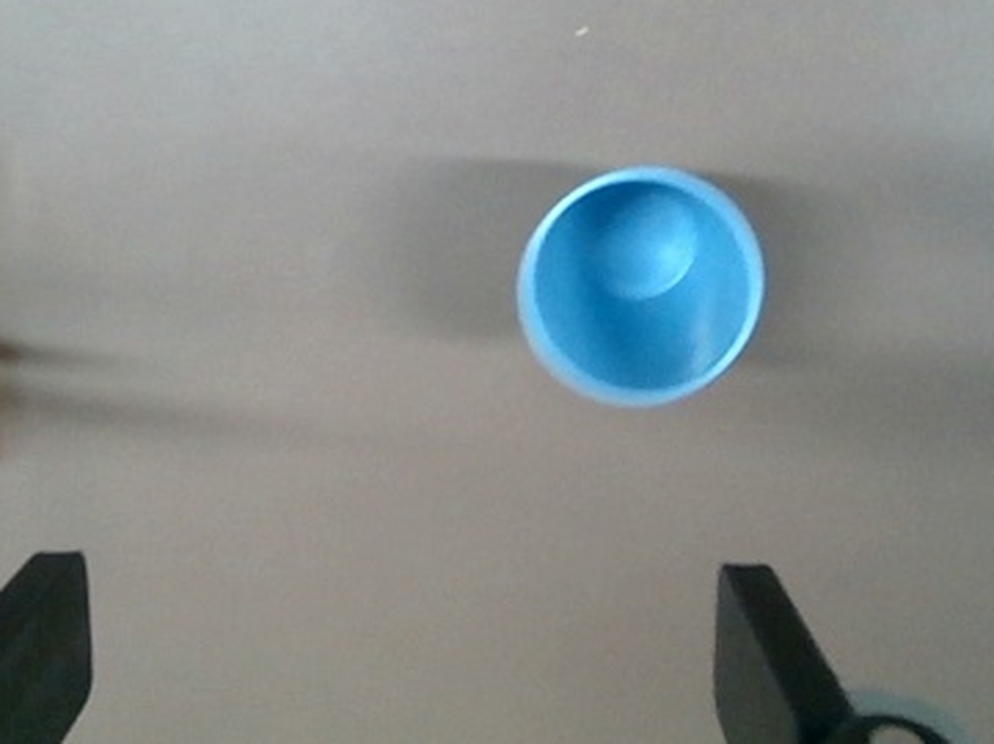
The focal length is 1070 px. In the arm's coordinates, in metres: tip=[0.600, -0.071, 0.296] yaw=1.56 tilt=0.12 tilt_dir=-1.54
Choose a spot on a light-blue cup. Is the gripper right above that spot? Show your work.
Light-blue cup: at (642, 274)
Where the gripper would land: (529, 295)
Error right in the image: about 0.048 m
Error up in the image: about 0.010 m
Image right, in the arm's axes = (cos(yaw), sin(yaw)) = (cos(1.56), sin(1.56)) = (0.011, 1.000)
Image up, in the arm's axes = (-sin(yaw), cos(yaw)) = (-1.000, 0.011)
Move = error right * image right + error up * image up = 0.048 * (0.011, 1.000) + 0.010 * (-1.000, 0.011) = (-0.009, 0.048) m
Goal = tip + move = (0.600, -0.071) + (-0.009, 0.048) = (0.591, -0.023) m
Length of the move = sqrt((-0.009)^2 + 0.048^2) = 0.049 m
Lined up (within 0.02 m)? 0.049 >= 0.02, so no
